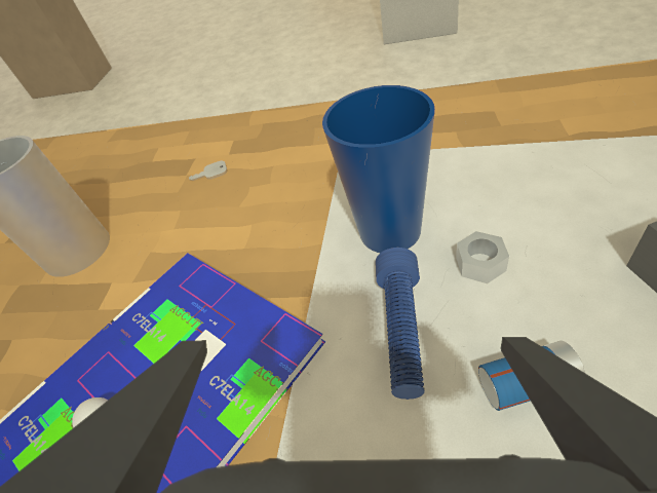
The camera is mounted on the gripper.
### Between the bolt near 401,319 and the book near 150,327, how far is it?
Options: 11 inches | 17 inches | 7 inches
7 inches

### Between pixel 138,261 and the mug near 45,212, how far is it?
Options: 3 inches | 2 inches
3 inches

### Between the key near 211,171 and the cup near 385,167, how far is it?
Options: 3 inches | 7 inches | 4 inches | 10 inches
10 inches

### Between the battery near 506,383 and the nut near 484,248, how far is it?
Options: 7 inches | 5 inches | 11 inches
5 inches

